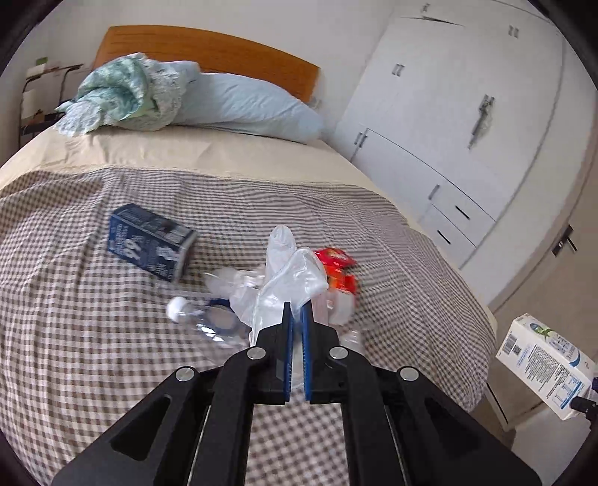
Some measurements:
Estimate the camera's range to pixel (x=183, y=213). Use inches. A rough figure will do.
17 inches
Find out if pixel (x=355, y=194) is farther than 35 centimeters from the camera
yes
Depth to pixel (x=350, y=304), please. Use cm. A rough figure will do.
33 centimeters
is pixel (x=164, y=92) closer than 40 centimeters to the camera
no
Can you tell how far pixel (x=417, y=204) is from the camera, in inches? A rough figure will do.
55 inches
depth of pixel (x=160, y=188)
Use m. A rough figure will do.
0.44 meters
